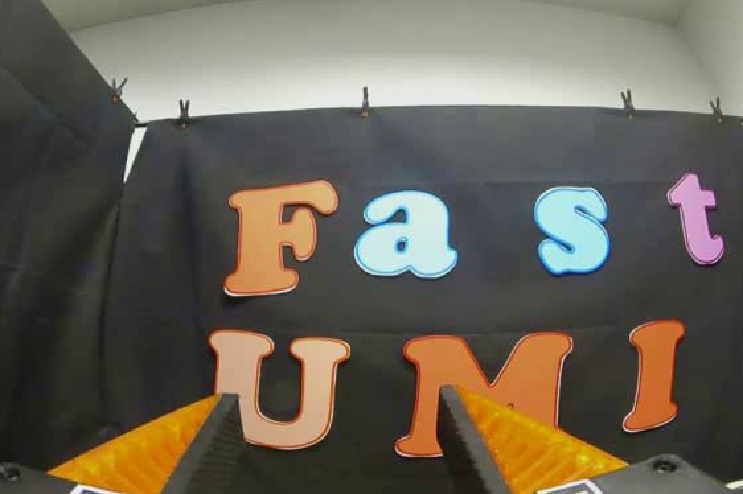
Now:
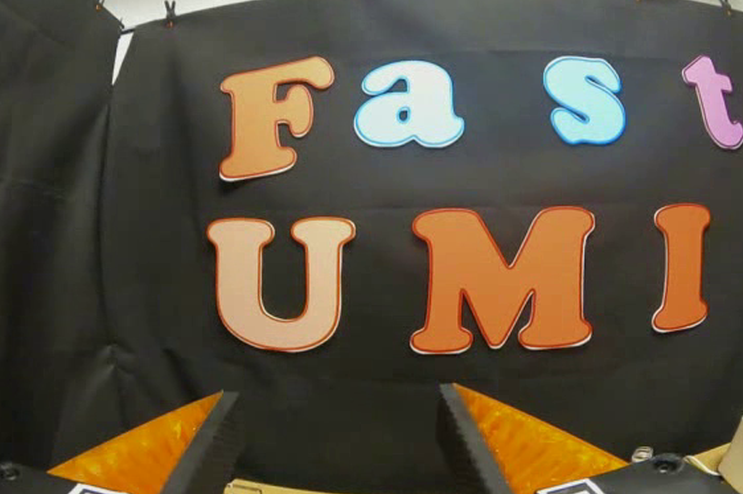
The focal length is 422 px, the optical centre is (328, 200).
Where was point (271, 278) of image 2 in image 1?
[268, 386]
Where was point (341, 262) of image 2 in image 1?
[335, 377]
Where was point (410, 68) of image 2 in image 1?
[410, 198]
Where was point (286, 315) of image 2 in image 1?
[280, 418]
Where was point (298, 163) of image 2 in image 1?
[299, 285]
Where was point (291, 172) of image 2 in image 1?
[292, 293]
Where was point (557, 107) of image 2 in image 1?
[545, 239]
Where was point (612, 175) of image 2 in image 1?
[592, 300]
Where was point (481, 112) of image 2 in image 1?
[474, 245]
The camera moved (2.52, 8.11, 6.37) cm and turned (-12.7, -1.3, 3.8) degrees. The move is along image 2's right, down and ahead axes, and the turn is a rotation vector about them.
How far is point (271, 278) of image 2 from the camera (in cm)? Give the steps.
In image 1: (268, 386)
Lens distortion: too large to triangulate
Depth ~ 75.2 cm
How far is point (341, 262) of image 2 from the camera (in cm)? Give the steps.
In image 1: (335, 377)
Lens distortion: too large to triangulate
Depth ~ 72.4 cm
